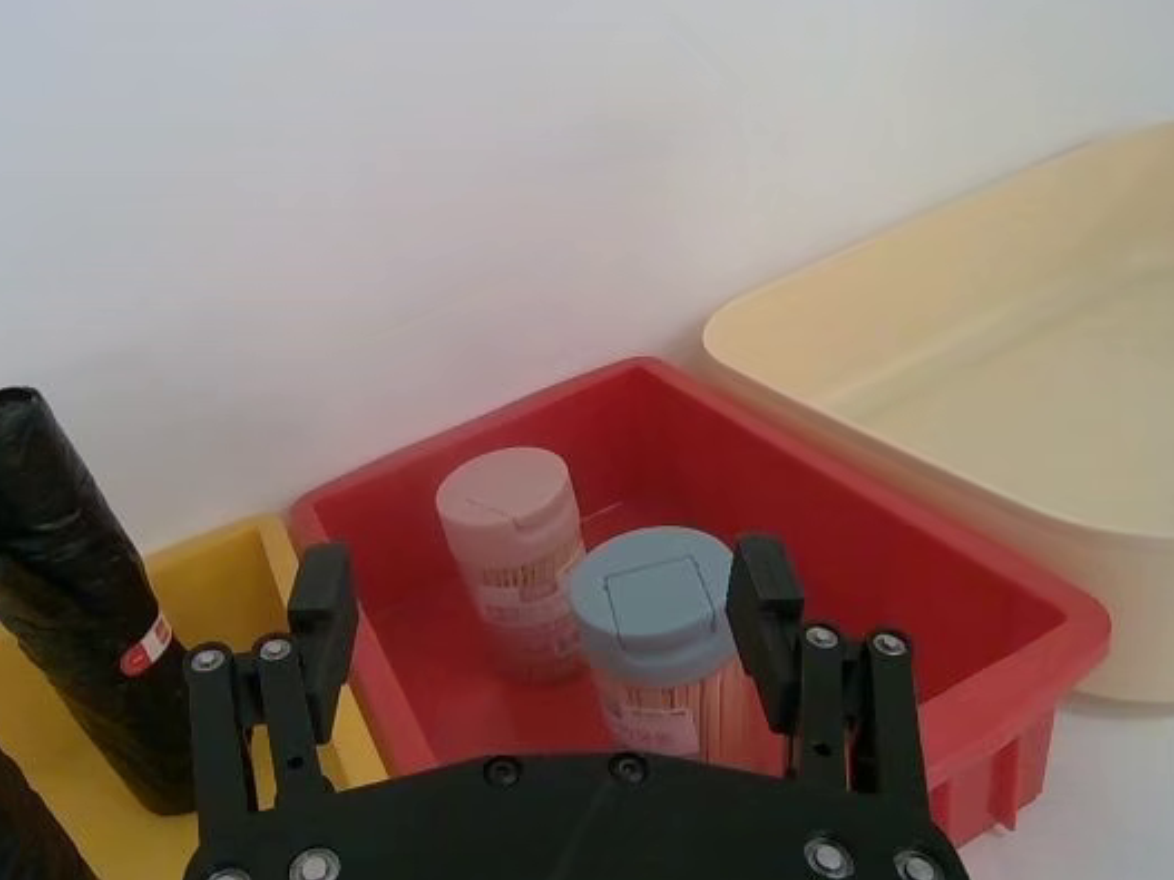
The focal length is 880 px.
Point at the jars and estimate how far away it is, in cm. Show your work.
Pixel: (542, 602)
Edge pixels: (493, 453), (548, 672)
Apparent size = sqrt((548 - 493)**2 + (672 - 453)**2) = 226 px
Real size ~ 8.8 cm
Distance = focal length * real size / apparent size = 880 * 8.8 / 226 = 34.3 cm
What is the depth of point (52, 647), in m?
0.286
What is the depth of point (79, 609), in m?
0.281
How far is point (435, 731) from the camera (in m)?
0.339
